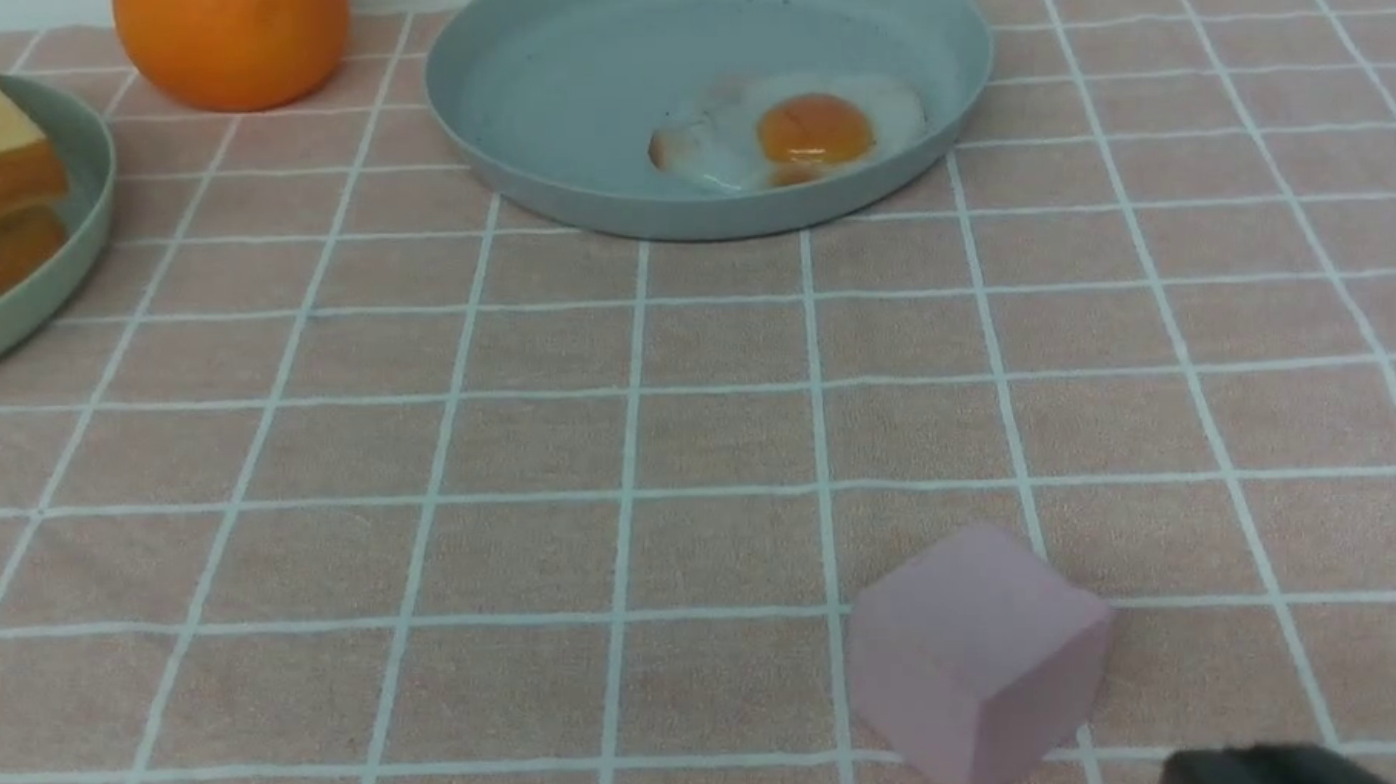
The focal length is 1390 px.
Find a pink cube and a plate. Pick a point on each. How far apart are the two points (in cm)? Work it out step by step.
Pink cube: pixel (972, 627), depth ~ 25.5 cm
Plate: pixel (638, 20), depth ~ 52.4 cm
Difference in the image plane ~ 21.9 cm
Depth difference = 52.4 - 25.5 = 26.9 cm
Straight-line distance = sqrt(difference in the image plane**2 + depth difference**2) = sqrt(21.9**2 + 26.9**2) = 34.7 cm
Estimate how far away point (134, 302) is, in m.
0.410
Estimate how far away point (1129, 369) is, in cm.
36.4
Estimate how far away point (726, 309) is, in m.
0.393
